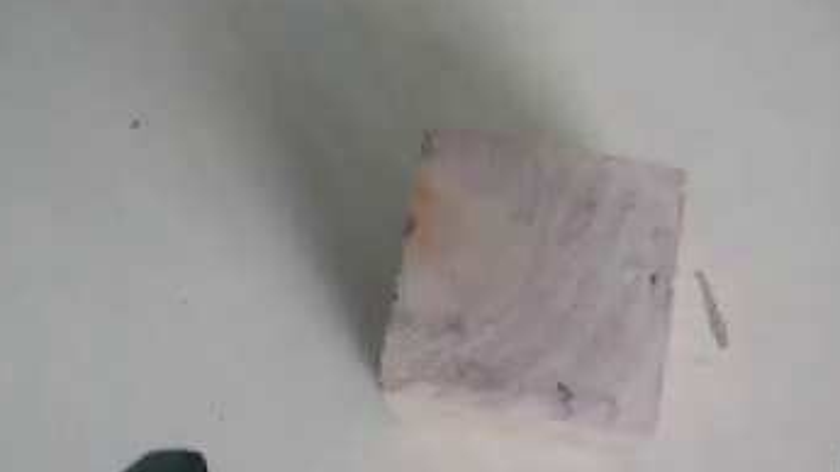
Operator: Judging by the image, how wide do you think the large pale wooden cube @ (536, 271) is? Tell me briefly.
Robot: 3.8 centimeters wide.
